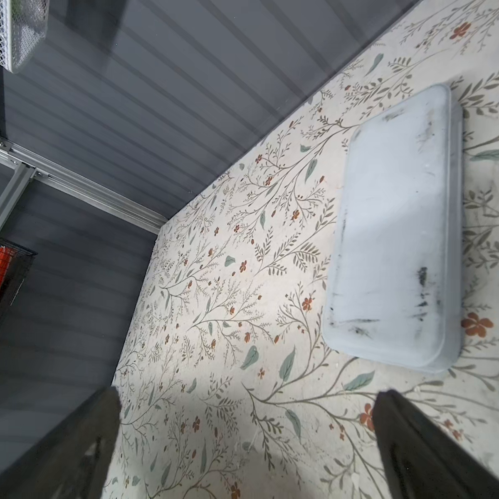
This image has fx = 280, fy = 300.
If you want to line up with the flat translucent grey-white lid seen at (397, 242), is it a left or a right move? Right
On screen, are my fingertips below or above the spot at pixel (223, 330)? Below
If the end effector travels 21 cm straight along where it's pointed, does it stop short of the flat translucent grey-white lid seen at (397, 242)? No
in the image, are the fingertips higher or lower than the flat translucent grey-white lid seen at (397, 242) Lower
